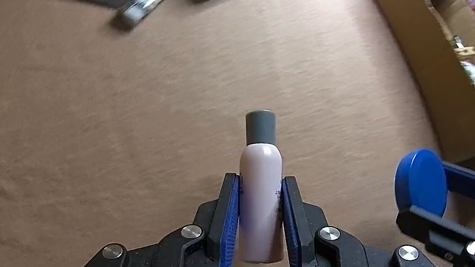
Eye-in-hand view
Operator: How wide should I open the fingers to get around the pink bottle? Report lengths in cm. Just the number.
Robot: 1.8
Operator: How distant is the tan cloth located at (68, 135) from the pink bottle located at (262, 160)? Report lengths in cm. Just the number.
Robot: 12.1
